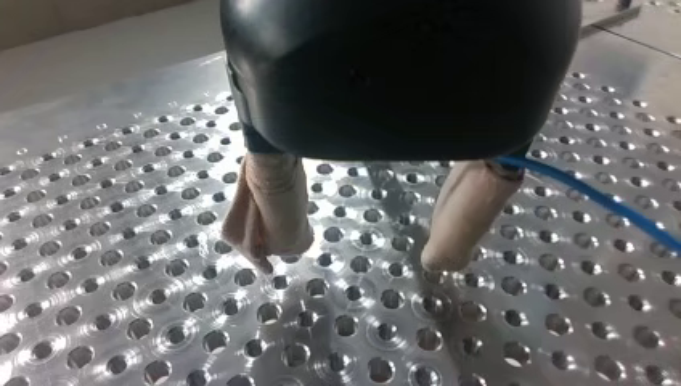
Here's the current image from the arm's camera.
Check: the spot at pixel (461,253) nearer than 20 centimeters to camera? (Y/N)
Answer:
Y
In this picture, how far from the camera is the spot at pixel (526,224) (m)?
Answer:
0.202 meters
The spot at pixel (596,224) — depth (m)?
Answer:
0.201 meters
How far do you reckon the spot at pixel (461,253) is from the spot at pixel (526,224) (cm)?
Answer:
6.3 centimeters
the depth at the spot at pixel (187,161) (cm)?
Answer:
24.2 centimeters
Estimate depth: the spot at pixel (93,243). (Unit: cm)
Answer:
20.2 centimeters
